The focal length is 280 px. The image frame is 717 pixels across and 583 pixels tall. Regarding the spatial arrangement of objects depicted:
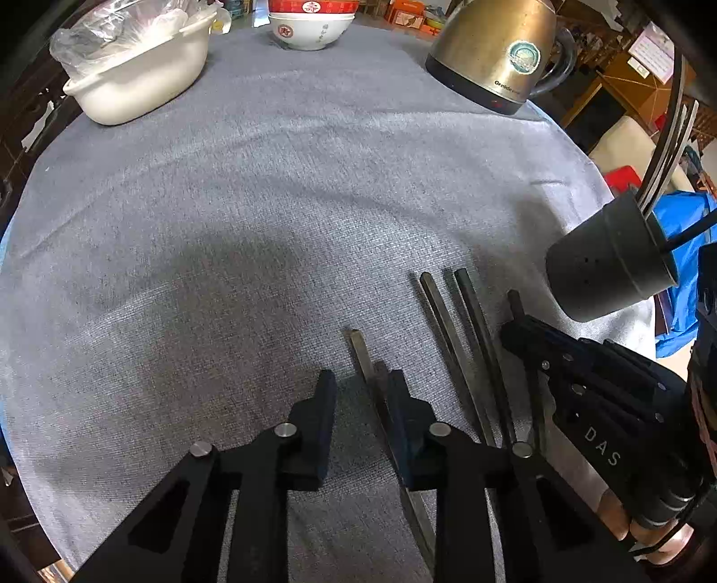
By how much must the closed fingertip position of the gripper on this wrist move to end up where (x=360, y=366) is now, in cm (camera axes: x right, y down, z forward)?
(0.2, -0.6, 0.2)

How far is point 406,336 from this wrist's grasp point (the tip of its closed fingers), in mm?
35

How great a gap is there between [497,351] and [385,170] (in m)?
0.143

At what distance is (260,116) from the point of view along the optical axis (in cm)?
17.6

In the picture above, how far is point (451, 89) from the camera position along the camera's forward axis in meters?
0.260

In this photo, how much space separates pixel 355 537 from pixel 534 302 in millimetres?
188

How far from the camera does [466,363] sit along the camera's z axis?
0.142 meters

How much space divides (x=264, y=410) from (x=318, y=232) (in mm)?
99

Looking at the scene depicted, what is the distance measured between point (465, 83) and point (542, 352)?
0.333 m

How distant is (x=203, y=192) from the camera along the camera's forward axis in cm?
14.5

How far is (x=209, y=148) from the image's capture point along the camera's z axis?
0.517ft

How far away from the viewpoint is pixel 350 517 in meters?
0.107

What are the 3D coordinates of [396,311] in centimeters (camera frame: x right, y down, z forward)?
(2.0, 0.2, 14.5)

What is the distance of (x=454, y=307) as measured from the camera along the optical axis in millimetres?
154

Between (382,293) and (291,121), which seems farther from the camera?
(291,121)

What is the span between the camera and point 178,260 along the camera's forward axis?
130 mm

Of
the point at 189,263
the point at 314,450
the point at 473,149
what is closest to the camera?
the point at 314,450

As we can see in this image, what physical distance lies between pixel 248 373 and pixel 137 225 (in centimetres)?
12.4

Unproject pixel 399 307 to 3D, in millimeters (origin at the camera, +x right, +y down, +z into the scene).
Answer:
(22, 0, 146)

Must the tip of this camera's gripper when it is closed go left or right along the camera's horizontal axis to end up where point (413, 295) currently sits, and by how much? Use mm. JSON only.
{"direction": "right", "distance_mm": 31}

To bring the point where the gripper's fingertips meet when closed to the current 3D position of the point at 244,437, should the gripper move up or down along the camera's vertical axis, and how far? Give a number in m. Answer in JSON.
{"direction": "down", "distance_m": 0.026}

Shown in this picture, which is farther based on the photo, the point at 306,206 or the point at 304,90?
the point at 304,90

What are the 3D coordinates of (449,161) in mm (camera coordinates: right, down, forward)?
(77, -122, 197)

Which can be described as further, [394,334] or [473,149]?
[473,149]

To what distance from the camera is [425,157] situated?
7.55 inches

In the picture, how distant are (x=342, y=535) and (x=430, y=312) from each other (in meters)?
0.130

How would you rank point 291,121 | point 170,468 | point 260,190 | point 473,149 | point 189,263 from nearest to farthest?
1. point 170,468
2. point 189,263
3. point 260,190
4. point 291,121
5. point 473,149
